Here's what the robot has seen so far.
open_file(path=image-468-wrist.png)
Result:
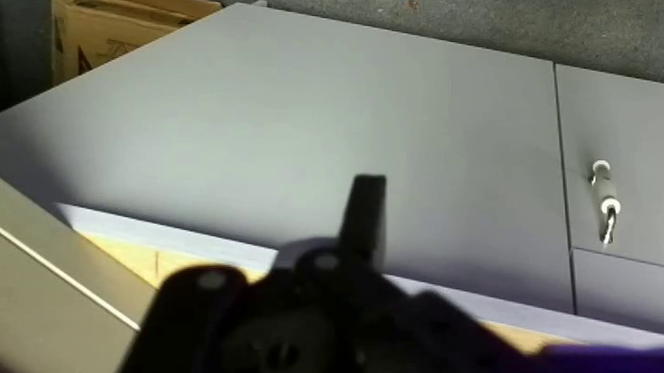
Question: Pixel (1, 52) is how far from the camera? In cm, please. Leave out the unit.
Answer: 165.1

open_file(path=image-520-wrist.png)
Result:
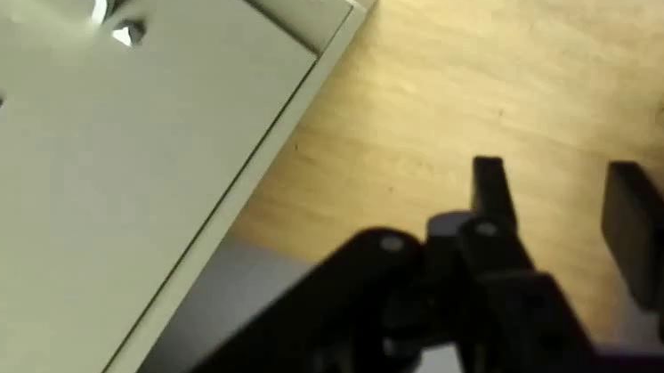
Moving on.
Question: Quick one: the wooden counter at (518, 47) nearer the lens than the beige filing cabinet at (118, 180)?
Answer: no

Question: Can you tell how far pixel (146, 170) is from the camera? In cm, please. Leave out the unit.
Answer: 43.8

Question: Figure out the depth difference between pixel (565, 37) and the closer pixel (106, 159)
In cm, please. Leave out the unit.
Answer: 12.3

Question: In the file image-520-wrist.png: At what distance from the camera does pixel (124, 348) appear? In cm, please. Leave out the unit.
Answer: 40.6

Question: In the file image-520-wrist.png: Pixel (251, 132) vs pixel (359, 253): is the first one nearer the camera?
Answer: no

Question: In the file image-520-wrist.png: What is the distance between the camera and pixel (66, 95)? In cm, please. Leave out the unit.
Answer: 42.8

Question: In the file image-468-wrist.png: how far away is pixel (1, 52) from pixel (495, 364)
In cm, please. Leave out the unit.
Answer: 178.9

